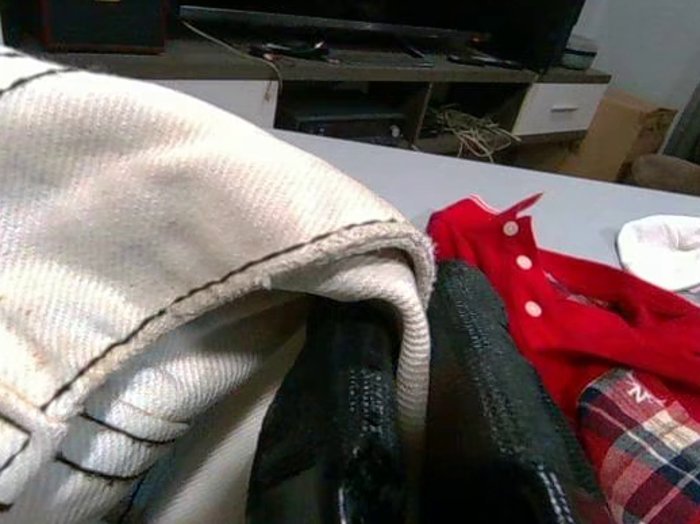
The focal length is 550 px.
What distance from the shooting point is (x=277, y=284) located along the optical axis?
0.066 meters

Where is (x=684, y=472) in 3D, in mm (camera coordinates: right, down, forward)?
(160, 100, 266)

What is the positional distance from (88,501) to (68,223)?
0.036 meters

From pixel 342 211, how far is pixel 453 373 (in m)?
0.023

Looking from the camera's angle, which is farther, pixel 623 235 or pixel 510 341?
pixel 623 235

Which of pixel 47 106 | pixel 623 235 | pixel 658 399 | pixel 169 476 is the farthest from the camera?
pixel 623 235

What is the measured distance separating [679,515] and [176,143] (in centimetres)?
28.0

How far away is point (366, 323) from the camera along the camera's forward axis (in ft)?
0.229

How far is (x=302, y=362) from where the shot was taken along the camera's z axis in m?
0.068

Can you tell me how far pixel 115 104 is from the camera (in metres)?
0.064

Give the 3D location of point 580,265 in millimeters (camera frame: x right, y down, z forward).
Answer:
(193, 3, 461)

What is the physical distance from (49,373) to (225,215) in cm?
2.7

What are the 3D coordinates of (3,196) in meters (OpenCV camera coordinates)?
(-0.040, -0.008, 0.062)

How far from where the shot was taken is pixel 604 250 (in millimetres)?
588

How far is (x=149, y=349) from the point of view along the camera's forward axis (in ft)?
0.228

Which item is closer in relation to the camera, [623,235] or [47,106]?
[47,106]

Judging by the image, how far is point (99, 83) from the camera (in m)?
0.064

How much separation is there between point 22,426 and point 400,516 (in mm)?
42

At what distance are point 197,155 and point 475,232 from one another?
41.3 cm

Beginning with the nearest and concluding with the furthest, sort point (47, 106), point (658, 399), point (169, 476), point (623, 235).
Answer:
point (47, 106) → point (169, 476) → point (658, 399) → point (623, 235)

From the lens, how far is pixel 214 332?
0.247 feet

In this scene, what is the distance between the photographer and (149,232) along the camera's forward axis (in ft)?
0.216

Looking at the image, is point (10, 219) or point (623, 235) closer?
point (10, 219)
